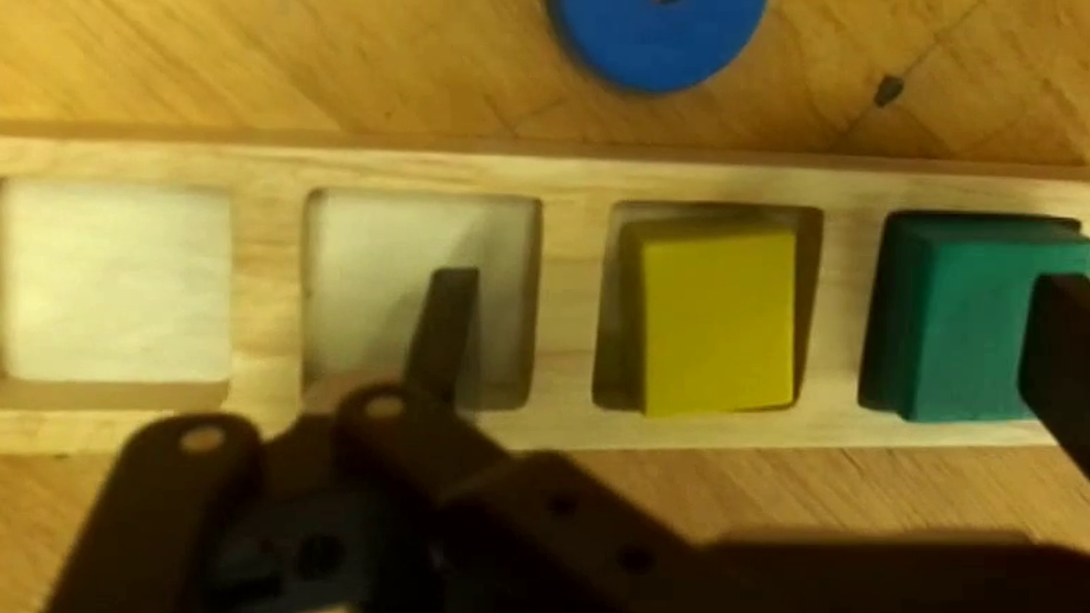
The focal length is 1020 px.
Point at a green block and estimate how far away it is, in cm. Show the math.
Position in the image: (972, 320)
Edges: (964, 422), (990, 213)
Apparent span = √((990 - 964)² + (422 - 213)²) = 211 px
True span ≈ 3.7 cm
Depth = focal length · true span / apparent span = 1020 · 3.7 / 211 = 17.9 cm
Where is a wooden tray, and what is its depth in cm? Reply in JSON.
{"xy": [564, 174], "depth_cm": 17.0}
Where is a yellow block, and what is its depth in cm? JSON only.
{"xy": [718, 320], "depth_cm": 16.9}
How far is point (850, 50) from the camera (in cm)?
18.8
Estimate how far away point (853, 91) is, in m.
0.189
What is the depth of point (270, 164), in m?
0.162
